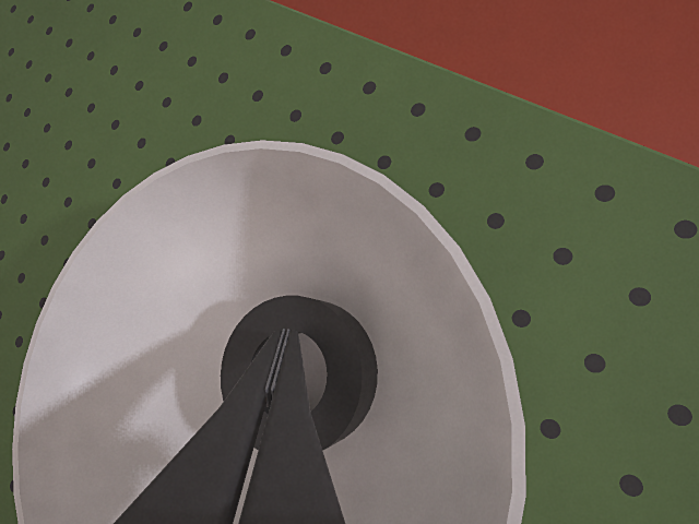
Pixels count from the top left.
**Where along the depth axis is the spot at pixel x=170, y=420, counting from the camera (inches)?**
7.3 in.

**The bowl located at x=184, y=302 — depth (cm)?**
Around 19.1 cm.

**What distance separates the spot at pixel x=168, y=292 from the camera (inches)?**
About 7.4 in from the camera.

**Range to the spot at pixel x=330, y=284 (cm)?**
Its depth is about 17.5 cm.

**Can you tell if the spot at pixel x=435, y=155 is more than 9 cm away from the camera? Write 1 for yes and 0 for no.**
1

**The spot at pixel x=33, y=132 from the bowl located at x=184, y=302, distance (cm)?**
roughly 18.5 cm

